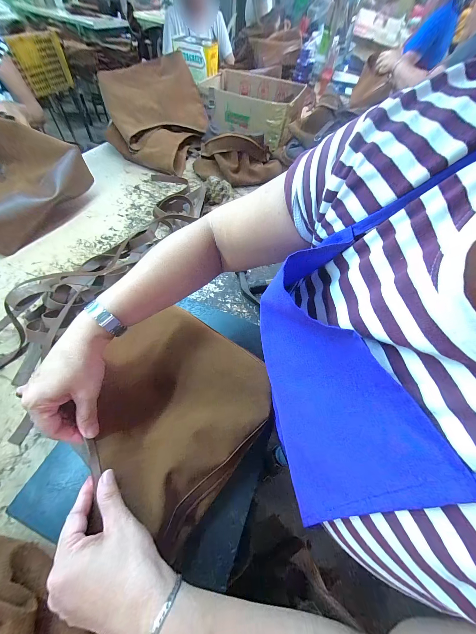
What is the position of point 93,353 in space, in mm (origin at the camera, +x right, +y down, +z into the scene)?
(-162, 41, 247)

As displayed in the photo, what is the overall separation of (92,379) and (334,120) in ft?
2.886

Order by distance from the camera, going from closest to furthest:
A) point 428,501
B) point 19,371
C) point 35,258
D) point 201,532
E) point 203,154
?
point 428,501 → point 201,532 → point 19,371 → point 35,258 → point 203,154

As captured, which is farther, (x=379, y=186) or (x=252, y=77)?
(x=252, y=77)

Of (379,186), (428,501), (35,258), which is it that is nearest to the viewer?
(428,501)

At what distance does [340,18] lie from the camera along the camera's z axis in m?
1.584

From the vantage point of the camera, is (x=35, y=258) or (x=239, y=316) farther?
(x=35, y=258)

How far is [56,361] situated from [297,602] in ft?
1.820

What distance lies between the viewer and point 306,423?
0.666 feet

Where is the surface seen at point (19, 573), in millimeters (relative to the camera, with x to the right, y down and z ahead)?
(-245, 288, 247)

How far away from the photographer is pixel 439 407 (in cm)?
12.8

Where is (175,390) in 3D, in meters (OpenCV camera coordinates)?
(-0.097, 0.113, 0.339)

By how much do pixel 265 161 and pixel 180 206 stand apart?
42.2 centimetres

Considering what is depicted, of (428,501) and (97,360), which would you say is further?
(97,360)

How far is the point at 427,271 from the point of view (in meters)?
0.129

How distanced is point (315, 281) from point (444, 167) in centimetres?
10.7

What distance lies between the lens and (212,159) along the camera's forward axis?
31.39 inches

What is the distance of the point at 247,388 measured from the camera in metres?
0.315

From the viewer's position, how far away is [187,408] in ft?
1.050

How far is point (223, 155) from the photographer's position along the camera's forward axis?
0.768 m

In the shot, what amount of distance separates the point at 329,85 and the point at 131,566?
8.070 ft

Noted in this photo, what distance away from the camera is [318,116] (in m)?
0.681

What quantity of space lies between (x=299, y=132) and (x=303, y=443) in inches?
35.59
